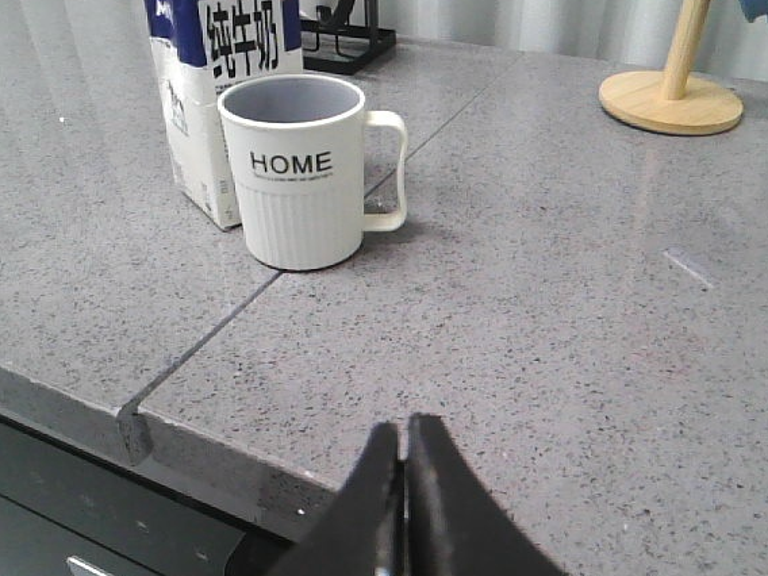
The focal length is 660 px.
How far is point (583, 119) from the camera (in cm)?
60.6
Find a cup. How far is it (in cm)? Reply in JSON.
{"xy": [303, 169], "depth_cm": 36.5}
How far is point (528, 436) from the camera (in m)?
0.30
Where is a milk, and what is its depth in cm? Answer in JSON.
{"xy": [217, 93], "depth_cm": 39.9}
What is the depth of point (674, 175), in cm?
51.9
